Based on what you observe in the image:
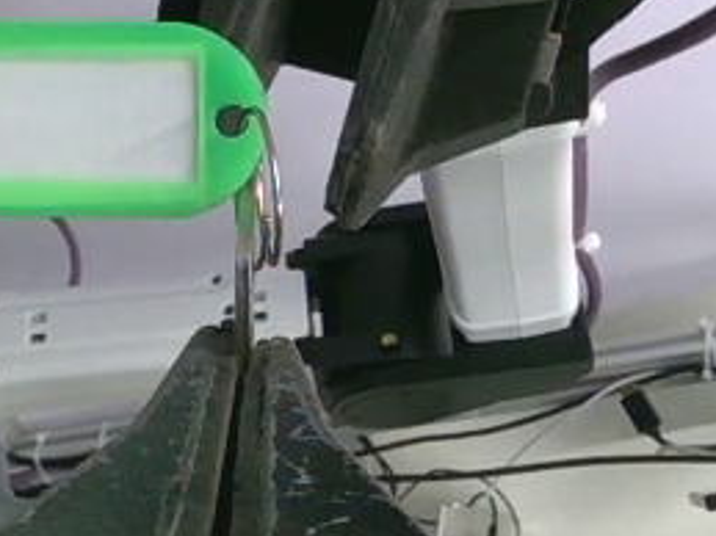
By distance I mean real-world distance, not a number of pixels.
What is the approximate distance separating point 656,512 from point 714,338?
1.229 feet

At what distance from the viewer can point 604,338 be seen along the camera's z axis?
36.80 inches

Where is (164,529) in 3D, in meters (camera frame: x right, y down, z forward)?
(-0.014, 0.018, 0.085)

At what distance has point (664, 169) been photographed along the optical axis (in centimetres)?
88.5

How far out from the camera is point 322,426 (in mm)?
109

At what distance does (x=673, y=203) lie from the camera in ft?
2.95

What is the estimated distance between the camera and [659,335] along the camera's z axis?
87.9cm

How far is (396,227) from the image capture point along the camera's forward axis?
56.8 centimetres

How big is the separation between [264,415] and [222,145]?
0.03 metres

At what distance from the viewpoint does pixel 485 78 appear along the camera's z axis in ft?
0.65

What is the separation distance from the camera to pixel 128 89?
0.427 feet

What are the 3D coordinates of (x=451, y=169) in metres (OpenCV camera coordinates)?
(0.033, -0.035, 0.426)

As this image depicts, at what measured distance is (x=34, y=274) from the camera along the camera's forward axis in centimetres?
90.5

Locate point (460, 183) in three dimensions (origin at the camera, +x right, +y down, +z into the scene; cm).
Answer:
(3.6, -3.1, 43.3)
